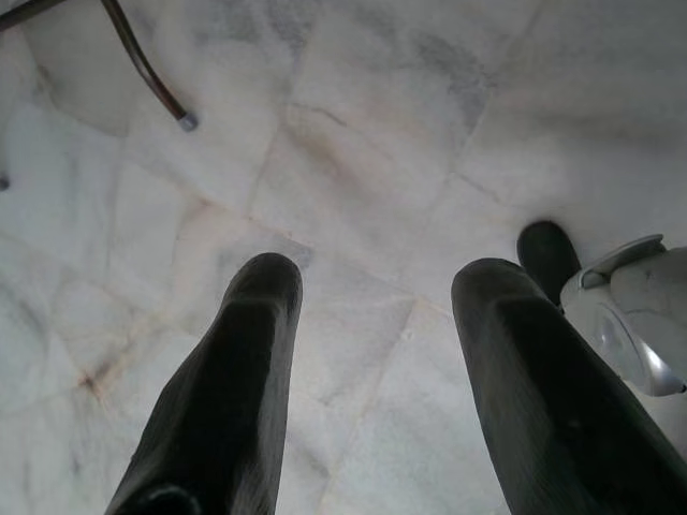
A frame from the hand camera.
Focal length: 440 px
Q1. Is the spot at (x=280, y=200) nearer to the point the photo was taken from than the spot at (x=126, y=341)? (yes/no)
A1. Yes.

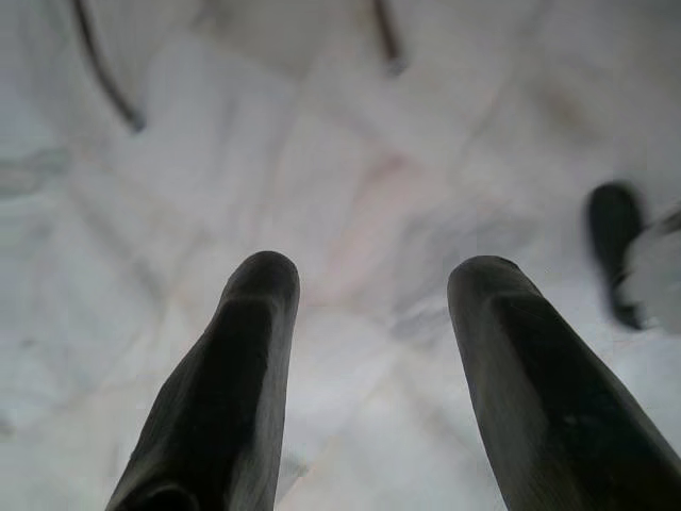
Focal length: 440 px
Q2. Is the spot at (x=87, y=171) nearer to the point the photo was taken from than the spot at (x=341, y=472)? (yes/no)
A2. No.

